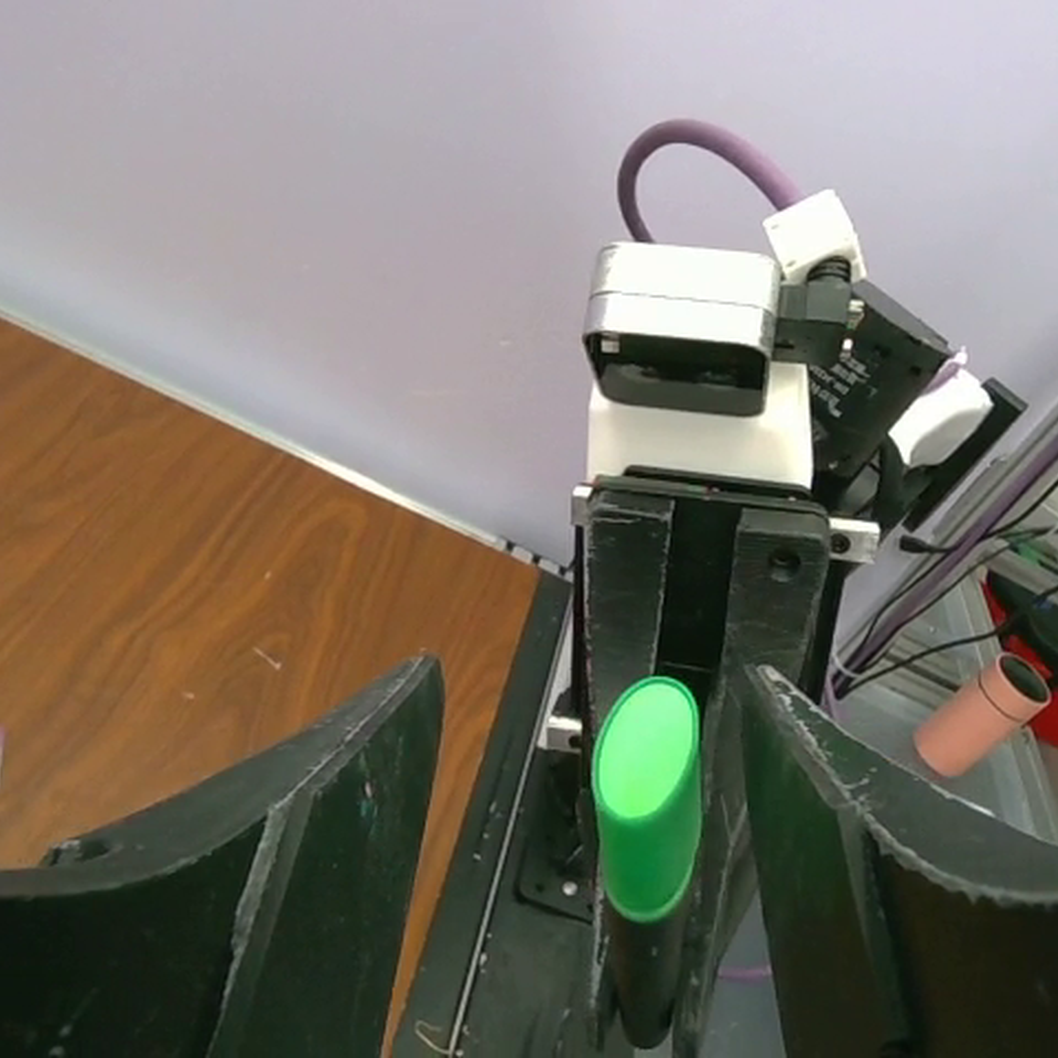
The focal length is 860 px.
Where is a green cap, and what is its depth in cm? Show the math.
Pixel: (649, 743)
Endpoints: (646, 679), (646, 920)
Size in the image = 920 − 679 = 241 px
Actual size ≈ 4.0 cm
Distance = focal length × actual size ÷ size in the image = 860 × 4.0 ÷ 241 = 14.3 cm
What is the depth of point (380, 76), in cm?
65.6
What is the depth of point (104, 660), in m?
0.568
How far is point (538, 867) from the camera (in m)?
0.606
